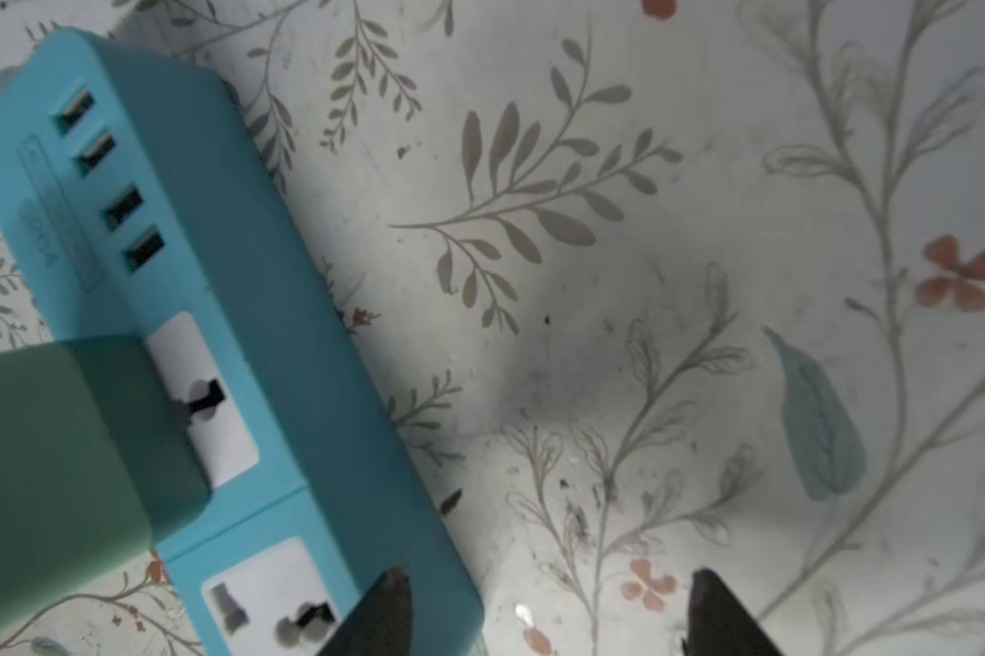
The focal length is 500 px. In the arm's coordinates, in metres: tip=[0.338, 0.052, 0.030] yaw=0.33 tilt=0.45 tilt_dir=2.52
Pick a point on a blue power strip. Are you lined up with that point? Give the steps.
Blue power strip: at (135, 204)
Where the gripper would land: (584, 532)
Gap right in the picture ≈ -0.094 m
Gap up in the picture ≈ 0.071 m
Picture right, in the arm's axes = (cos(yaw), sin(yaw)) = (cos(0.33), sin(0.33)) = (0.946, 0.324)
Picture up, in the arm's axes = (-sin(yaw), cos(yaw)) = (-0.324, 0.946)
Move = gap right × picture right + gap up × picture up = -0.094 × (0.946, 0.324) + 0.071 × (-0.324, 0.946) = (-0.112, 0.037) m
Target = tip + move = (0.338, 0.052) + (-0.112, 0.037) = (0.226, 0.089) m
Length of the move = √((-0.112)² + 0.037²) = 0.118 m
Lined up (within 0.02 m)? 0.118 ≥ 0.02, so no
